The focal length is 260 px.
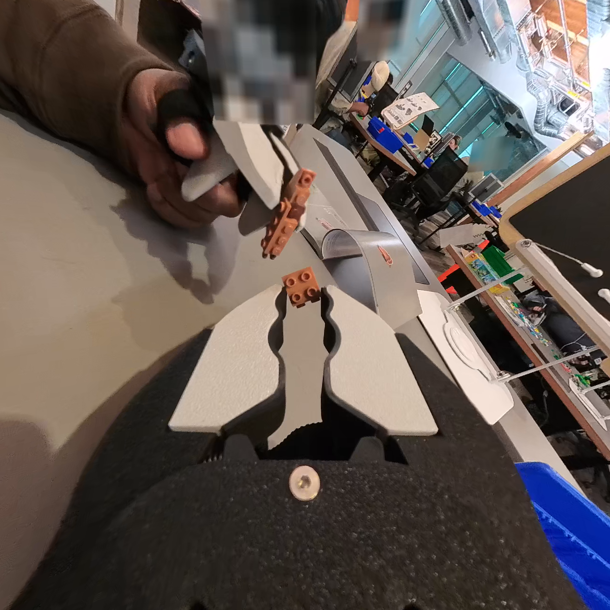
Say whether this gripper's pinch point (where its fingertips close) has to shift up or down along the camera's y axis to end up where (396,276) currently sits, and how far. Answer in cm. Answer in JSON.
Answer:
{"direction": "up", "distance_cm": 3.0}

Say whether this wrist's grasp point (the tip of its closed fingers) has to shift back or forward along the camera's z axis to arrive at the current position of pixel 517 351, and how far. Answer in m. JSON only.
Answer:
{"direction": "forward", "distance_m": 1.348}

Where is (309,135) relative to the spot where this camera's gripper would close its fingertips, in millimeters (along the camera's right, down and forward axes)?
(11, -409, 484)

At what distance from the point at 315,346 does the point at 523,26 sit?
24.128 ft

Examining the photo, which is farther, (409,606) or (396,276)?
(396,276)

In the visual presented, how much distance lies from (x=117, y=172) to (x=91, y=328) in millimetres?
155

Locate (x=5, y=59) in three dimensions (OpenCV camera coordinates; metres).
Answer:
(-0.203, -0.166, 0.174)

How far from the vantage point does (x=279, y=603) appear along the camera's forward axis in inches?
1.45

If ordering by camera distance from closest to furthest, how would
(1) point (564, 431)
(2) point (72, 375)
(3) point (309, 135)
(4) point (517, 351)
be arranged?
(2) point (72, 375) → (3) point (309, 135) → (1) point (564, 431) → (4) point (517, 351)

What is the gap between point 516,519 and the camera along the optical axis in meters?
0.049

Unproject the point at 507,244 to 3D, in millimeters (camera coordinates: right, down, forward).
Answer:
(335, -100, 423)

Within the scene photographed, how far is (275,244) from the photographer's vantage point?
0.140 m

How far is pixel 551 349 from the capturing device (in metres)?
1.542

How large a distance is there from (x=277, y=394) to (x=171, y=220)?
0.195 m

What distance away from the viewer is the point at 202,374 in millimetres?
76

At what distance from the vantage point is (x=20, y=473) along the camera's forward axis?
0.106 meters

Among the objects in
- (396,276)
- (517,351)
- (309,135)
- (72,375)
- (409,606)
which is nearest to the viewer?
(409,606)

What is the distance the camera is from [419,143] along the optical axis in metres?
4.328

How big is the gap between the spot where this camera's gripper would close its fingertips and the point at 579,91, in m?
7.154

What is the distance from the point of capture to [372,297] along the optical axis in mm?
362

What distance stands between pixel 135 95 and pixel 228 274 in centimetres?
13.7

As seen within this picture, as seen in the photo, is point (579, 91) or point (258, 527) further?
point (579, 91)

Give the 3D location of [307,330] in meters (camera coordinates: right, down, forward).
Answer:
(0.002, 0.025, 0.250)

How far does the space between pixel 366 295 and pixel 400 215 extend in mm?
4313

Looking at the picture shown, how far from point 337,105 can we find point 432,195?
227.6cm

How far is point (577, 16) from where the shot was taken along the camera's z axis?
3768 millimetres

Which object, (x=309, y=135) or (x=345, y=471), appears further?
(x=309, y=135)
